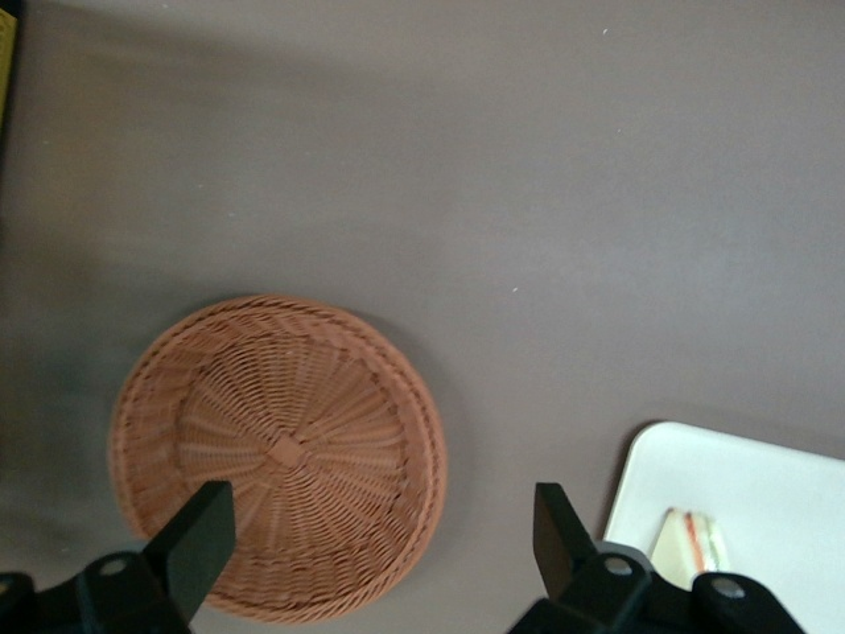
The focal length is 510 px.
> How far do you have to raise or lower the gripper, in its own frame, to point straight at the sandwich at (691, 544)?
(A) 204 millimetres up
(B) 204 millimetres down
B
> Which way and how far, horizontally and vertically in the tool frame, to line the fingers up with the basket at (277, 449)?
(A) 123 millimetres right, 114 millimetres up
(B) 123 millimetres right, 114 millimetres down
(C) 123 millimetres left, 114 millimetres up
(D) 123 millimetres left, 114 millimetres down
D
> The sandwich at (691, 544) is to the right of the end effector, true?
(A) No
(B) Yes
B
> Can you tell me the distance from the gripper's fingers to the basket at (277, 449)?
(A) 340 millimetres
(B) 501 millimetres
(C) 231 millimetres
A
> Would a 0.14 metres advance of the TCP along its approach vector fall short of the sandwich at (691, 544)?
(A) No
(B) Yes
B
